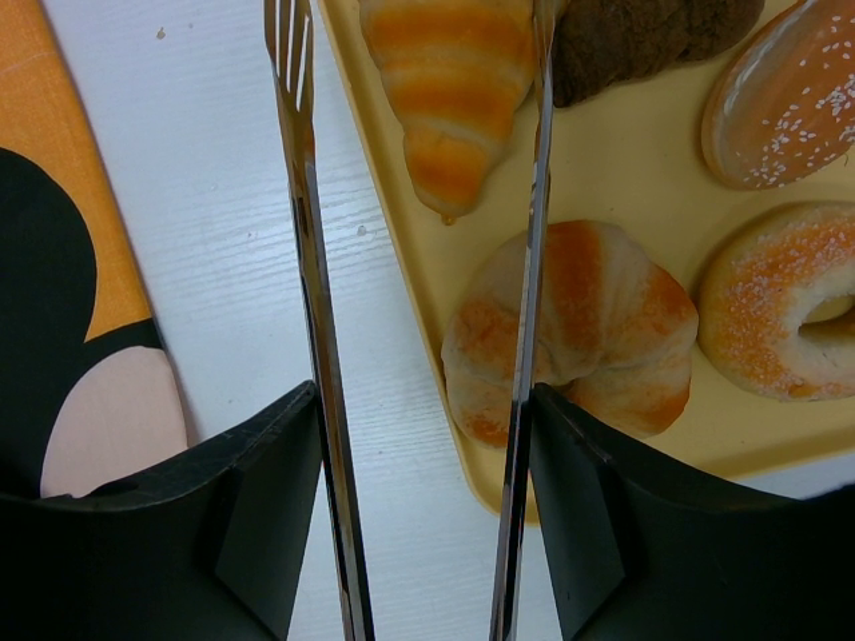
Query: If the robot pushed the croissant @ (x=452, y=59) sideways toward the bread @ (x=619, y=321), would it push to the right or left, as seen by the camera?
Result: right
Query: In the camera's view, which way would the croissant @ (x=452, y=59) need to slide to line up with the bread @ (x=619, y=321): left or right?
Result: right
